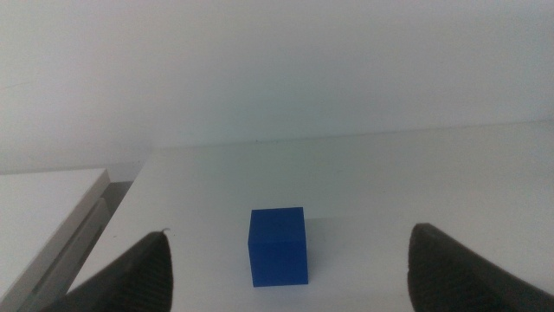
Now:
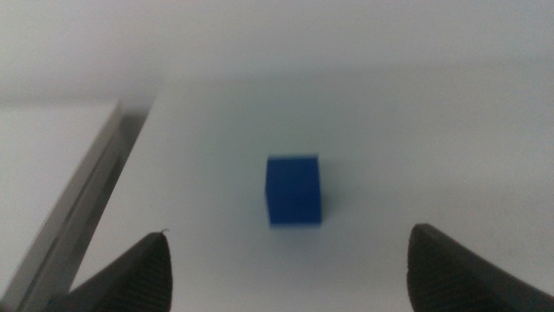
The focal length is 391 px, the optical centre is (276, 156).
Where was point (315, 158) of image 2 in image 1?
[300, 208]
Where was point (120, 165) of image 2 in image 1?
[101, 230]
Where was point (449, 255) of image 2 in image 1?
on the gripper
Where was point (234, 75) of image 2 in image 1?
[221, 141]
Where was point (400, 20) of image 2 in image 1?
[379, 88]
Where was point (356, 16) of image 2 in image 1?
[337, 84]
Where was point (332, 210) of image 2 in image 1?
[319, 266]
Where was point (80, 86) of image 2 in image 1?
[68, 153]
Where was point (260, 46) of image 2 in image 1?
[247, 113]
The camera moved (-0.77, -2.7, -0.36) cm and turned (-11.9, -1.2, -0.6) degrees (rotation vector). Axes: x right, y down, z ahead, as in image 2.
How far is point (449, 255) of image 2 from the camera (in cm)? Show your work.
In image 1: it moves with the camera, so can't triangulate
Depth ~ 9.4 cm
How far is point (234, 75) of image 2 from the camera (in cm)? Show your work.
In image 1: (221, 141)
Lens distortion: small
With the camera's turn undone = (221, 141) rotated by (11.9, 1.2, 0.6) degrees = (228, 57)
Shift in y = 57 - 75 = -18 px
Pixels from centre = 57 - 156 = -99 px
Depth = (focal length * move down - pixels from centre * move ahead) / shift = (391 * (-2.7) - (-99) * (-0.36)) / (-18) = (-1055.7 - 35.64) / (-18) = -1091.34 / (-18) = 60.6 cm
